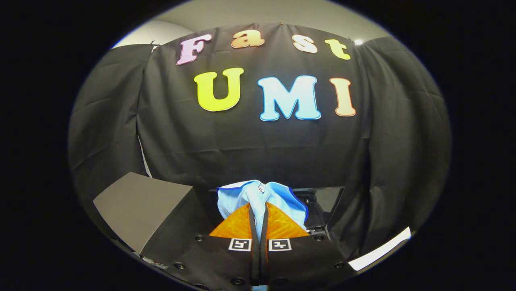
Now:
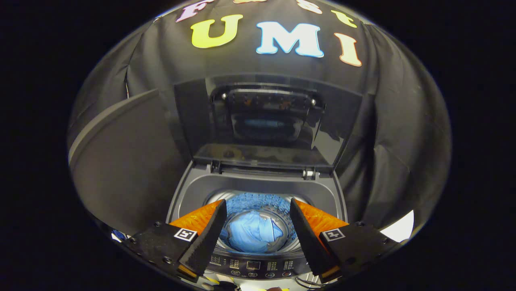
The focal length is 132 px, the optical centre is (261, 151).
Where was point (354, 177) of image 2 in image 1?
[354, 215]
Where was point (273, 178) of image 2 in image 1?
hidden
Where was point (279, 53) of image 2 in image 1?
[281, 120]
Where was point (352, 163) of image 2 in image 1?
[353, 203]
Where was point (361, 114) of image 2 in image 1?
[357, 162]
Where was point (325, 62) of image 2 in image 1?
[322, 121]
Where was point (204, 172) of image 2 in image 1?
hidden
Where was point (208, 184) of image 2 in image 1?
hidden
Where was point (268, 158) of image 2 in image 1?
hidden
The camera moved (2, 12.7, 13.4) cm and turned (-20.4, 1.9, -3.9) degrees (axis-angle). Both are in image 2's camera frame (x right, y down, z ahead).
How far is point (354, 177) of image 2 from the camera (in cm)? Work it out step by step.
In image 1: (354, 215)
Lens distortion: too large to triangulate
Depth ~ 79.7 cm
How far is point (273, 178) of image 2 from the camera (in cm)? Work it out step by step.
In image 1: hidden, so can't triangulate
Depth ~ 29.4 cm
